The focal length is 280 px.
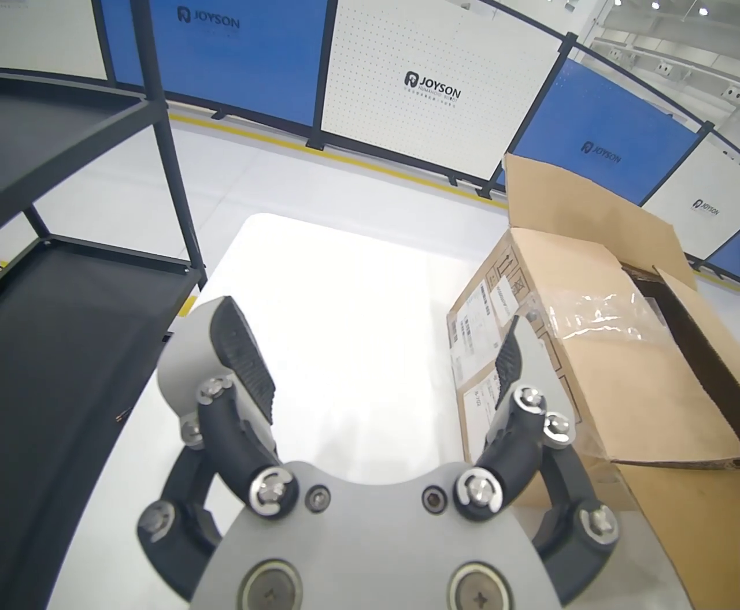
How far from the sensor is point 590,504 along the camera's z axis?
6.4 centimetres

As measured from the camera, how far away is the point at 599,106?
1892 millimetres

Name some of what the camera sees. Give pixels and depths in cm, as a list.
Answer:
- white table (347, 276): 41.3 cm

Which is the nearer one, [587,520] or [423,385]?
[587,520]

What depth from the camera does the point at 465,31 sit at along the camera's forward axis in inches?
63.79

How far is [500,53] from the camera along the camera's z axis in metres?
1.701

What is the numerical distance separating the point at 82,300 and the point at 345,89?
2047mm

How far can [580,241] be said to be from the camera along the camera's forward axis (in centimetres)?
30.0

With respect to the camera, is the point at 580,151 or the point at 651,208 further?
the point at 651,208

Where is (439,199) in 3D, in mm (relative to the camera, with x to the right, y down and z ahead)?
(486, -836, 2179)

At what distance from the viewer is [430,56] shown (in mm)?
1727

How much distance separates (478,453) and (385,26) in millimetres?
2299

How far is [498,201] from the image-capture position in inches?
97.22

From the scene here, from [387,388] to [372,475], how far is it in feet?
0.298

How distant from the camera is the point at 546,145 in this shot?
2138 millimetres

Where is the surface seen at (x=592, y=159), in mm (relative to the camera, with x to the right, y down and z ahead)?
(1789, -1214, 2192)

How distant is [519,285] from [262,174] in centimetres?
188.8

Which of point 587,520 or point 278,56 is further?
point 278,56
